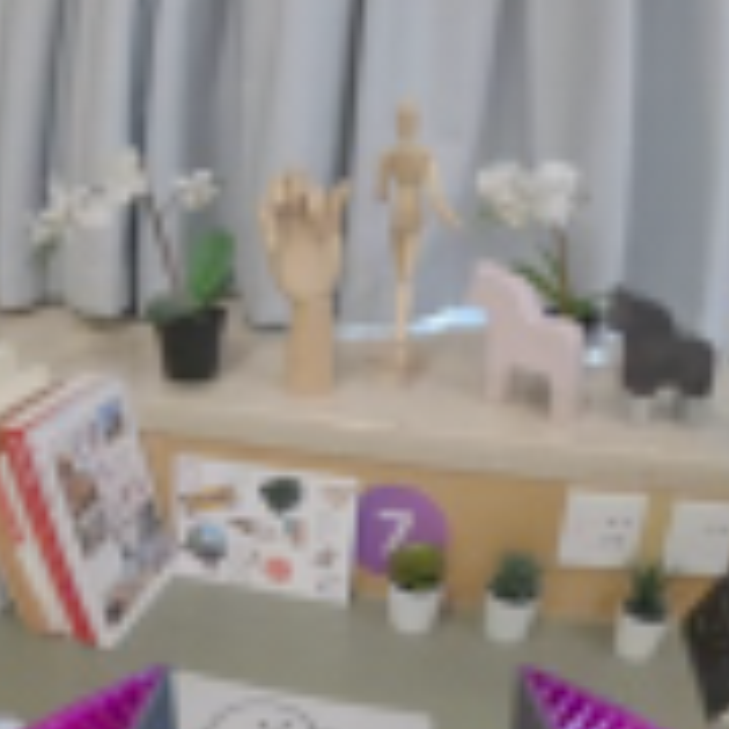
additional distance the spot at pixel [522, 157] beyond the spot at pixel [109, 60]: 14.0 cm
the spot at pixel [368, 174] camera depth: 100.4 cm
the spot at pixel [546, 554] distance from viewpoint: 73.6 cm
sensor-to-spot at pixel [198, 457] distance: 77.2 cm
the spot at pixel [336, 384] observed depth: 83.9 cm
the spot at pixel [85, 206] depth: 74.1 cm
